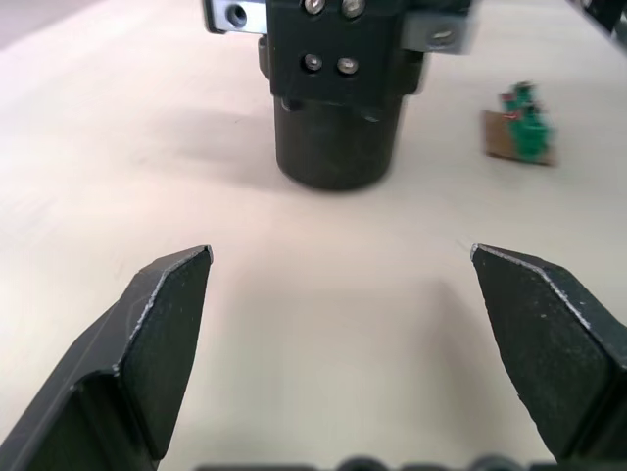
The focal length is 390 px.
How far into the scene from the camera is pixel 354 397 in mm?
93

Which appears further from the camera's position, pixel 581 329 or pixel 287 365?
pixel 287 365

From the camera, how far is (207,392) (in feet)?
0.297

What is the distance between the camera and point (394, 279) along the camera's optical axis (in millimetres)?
118

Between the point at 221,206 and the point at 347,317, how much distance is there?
0.063 meters

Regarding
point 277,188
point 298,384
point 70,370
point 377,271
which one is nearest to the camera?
point 70,370

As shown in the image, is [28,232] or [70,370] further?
[28,232]

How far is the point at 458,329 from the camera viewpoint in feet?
0.338

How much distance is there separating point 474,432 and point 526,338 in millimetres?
23

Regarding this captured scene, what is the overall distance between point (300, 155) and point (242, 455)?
9.5 centimetres

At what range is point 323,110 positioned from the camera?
120mm

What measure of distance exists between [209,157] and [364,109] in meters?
0.077

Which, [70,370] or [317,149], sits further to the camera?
[317,149]

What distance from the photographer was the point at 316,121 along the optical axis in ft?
0.407

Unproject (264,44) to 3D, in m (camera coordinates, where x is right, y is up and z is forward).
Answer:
(-0.014, 0.054, 0.111)

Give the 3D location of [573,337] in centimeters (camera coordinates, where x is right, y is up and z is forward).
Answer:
(4.4, -1.8, 6.4)

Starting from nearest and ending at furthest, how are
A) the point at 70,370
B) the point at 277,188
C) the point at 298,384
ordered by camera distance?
1. the point at 70,370
2. the point at 298,384
3. the point at 277,188

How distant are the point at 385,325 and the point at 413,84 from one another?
2.88 inches

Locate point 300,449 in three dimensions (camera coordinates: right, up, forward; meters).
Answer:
(-0.003, -0.048, 0.084)

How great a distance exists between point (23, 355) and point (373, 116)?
11.5cm

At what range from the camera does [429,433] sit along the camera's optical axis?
8.4 cm

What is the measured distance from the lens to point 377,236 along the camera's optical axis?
0.436ft

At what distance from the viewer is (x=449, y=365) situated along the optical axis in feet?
0.312
